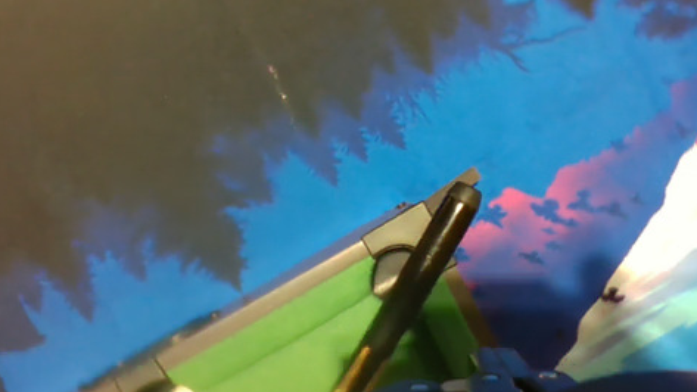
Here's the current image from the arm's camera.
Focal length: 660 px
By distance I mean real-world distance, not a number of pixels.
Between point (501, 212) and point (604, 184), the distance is 7.0 centimetres.
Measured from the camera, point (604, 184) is 42.5 centimetres away.
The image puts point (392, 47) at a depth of 41.7 centimetres.
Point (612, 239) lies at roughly 42.6 centimetres from the camera.
